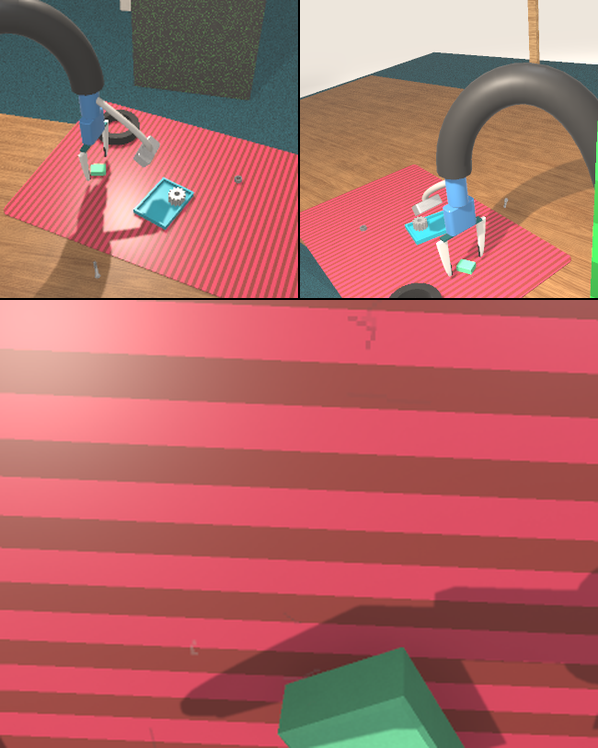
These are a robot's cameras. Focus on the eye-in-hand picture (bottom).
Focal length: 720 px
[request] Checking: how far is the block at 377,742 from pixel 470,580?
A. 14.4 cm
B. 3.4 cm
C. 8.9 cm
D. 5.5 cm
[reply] B.
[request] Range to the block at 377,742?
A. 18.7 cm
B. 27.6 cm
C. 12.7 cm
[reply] C.
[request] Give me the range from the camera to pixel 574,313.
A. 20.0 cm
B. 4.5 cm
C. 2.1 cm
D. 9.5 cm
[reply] D.
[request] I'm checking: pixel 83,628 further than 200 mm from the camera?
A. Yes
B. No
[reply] B.
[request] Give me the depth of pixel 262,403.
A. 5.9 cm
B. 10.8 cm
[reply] B.
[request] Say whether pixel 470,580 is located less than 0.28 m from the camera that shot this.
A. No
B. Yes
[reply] B.
